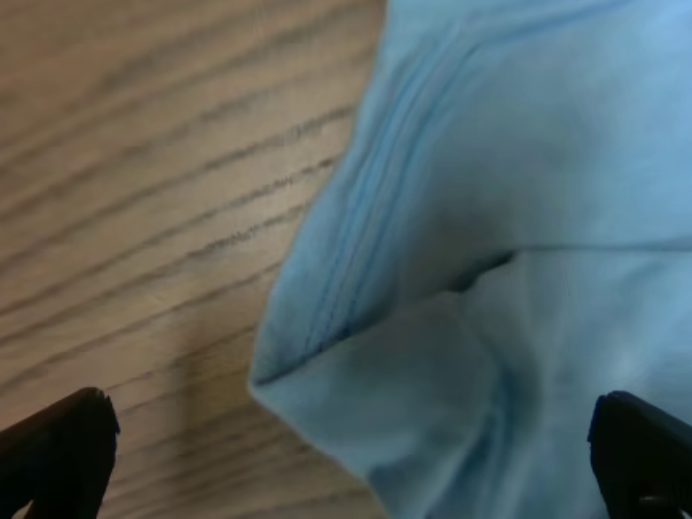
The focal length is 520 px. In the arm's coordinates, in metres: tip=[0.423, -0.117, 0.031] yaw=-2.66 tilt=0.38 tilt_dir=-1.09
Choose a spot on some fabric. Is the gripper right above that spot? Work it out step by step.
Fabric: pixel (583, 237)
Where the gripper would land: (352, 357)
Gap right in the picture ≈ 0.057 m
Gap up in the picture ≈ 0.031 m
Picture right, in the arm's axes = (cos(yaw), sin(yaw)) = (cos(-2.66), sin(-2.66)) = (-0.886, -0.463)
Picture up, in the arm's axes = (-sin(yaw), cos(yaw)) = (0.463, -0.886)
Move = gap right × picture right + gap up × picture up = 0.057 × (-0.886, -0.463) + 0.031 × (0.463, -0.886) = (-0.036, -0.054) m
Goal = tip + move = (0.423, -0.117) + (-0.036, -0.054) = (0.387, -0.171) m
Length of the move = √((-0.036)² + (-0.054)²) = 0.065 m
Lined up (within 0.02 m)? 0.065 ≥ 0.02, so no
